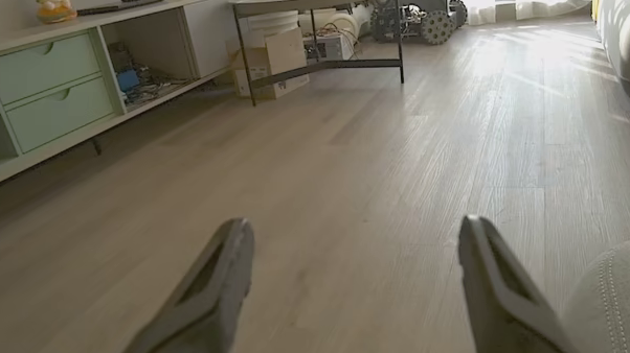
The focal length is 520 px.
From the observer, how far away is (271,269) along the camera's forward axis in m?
1.117

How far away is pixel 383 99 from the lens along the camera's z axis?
212.5 centimetres

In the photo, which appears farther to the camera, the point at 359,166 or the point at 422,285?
the point at 359,166

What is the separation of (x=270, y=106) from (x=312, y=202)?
105.4 cm

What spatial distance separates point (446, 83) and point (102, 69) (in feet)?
4.463

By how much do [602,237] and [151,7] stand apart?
1.782 metres

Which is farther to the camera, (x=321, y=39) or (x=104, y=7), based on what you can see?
(x=321, y=39)

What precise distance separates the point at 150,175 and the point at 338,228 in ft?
2.655

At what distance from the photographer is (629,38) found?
1.489 meters

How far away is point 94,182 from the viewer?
1.789 metres

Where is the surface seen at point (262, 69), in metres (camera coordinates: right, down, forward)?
(-0.234, -0.483, 2.358)

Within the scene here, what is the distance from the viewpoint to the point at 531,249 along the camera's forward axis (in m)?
1.007

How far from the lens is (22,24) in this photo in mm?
1910

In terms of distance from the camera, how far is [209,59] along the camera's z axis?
2.287 metres

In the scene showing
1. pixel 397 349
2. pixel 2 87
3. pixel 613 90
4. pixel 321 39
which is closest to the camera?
pixel 397 349

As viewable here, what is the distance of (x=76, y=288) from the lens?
3.900 feet

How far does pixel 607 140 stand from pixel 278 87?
1.468 m

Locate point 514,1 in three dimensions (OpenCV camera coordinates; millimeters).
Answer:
(1337, -1171, 3354)

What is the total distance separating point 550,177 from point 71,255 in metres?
1.205

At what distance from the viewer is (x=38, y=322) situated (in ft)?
3.586

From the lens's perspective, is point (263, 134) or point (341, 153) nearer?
point (341, 153)

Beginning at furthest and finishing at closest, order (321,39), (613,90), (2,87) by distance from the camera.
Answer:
(321,39)
(613,90)
(2,87)

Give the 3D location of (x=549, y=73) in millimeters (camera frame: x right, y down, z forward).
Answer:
(979, -426, 2088)
